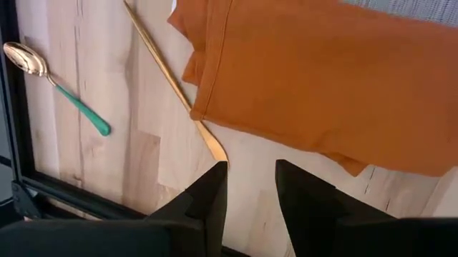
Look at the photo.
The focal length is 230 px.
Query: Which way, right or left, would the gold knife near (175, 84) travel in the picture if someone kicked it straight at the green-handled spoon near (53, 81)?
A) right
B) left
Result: B) left
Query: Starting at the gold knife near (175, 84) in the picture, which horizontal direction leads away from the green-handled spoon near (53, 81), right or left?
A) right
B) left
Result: A) right
